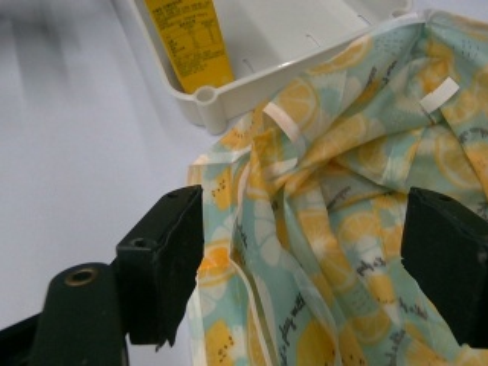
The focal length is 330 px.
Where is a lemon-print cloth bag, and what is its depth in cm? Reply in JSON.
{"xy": [436, 110], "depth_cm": 22.0}
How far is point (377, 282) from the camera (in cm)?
19.5
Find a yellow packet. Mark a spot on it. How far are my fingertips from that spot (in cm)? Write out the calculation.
Where the fingertips would meet: pixel (297, 202), depth ≈ 11.2 cm
Yellow packet: pixel (185, 19), depth ≈ 21.9 cm
Forward = object depth − fingertip depth = 21.9 − 11.2 = 10.7 cm
Right of the fingertips ≈ -6.6 cm
Down from the fingertips ≈ -11.5 cm
Distance = √(forward² + right² + down²) = √(10.7² + (-6.6)² + (-11.5)²) = 17.0 cm
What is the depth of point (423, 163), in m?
0.21
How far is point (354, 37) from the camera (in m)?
0.25
